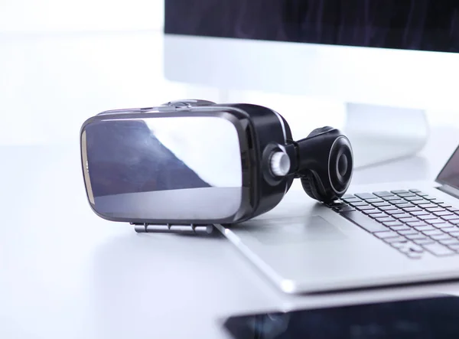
The virtual reality headset — how long is it? -> About 25.4 centimeters.
How far from the virtual reality headset @ (204, 164) is the monitor stand @ (384, 132)? -> About 70.9 centimeters.
